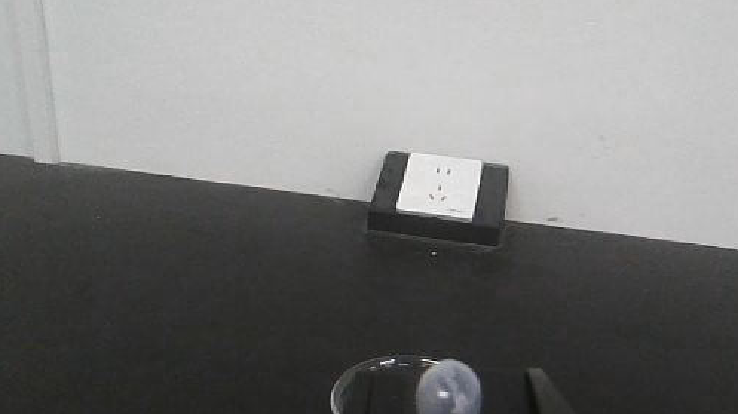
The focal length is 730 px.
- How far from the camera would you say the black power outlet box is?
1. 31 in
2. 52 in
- 1. 31 in
